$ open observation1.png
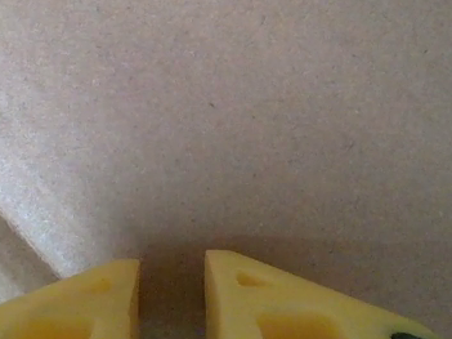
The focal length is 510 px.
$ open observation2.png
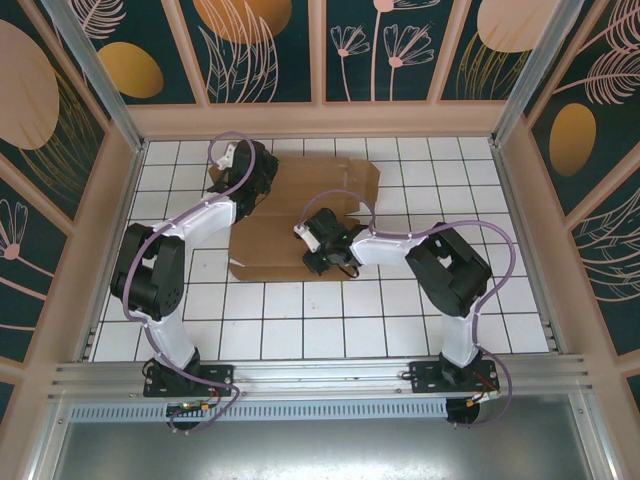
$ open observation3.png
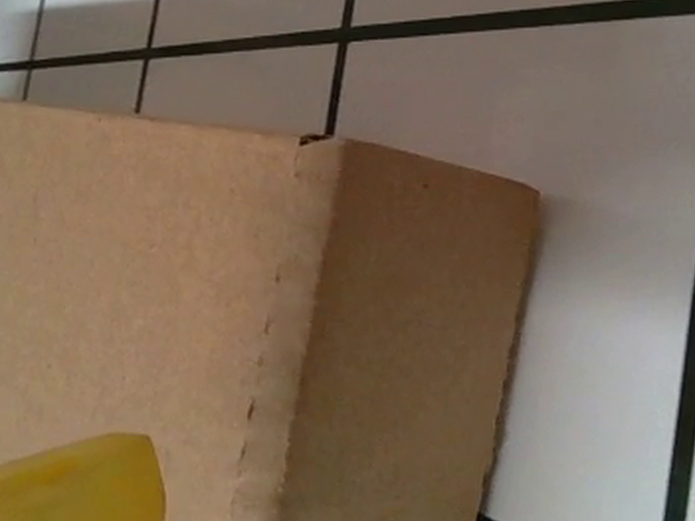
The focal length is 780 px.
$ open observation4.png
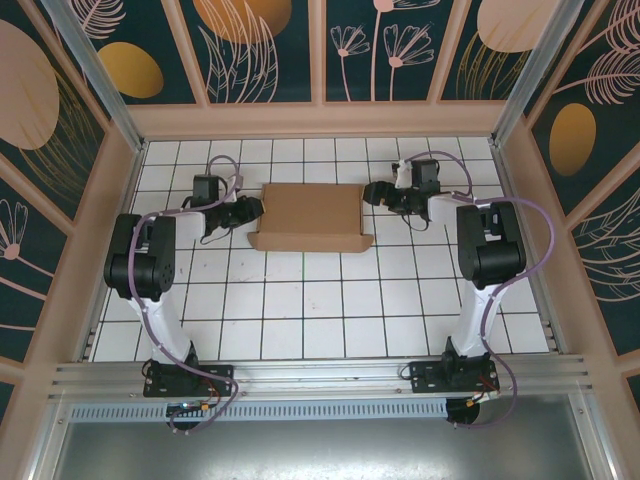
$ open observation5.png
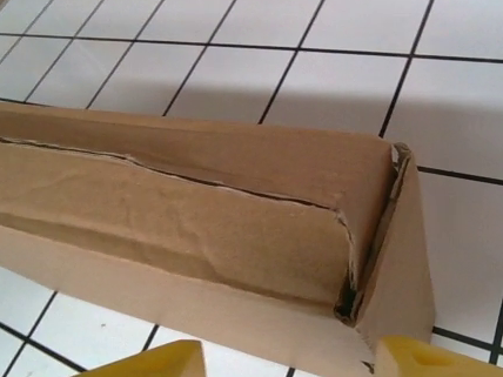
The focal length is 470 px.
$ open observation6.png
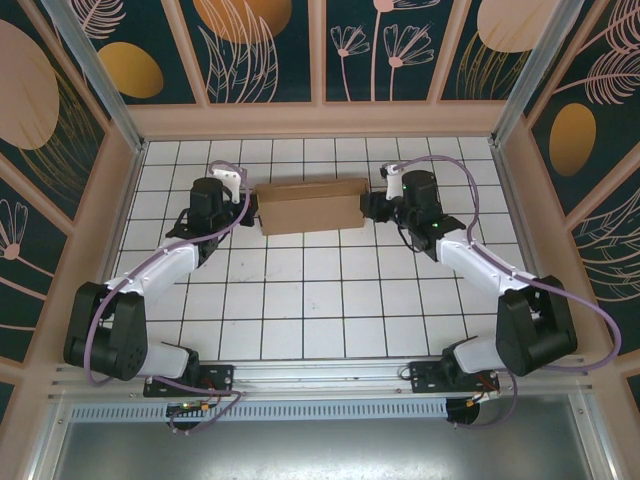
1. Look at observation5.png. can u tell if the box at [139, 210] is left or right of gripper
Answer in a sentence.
For alignment with the box at [139, 210], the direction of travel is left.
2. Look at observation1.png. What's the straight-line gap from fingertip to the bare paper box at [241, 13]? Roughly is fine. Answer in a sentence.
The distance from the fingertips to the bare paper box at [241, 13] is 5 cm.
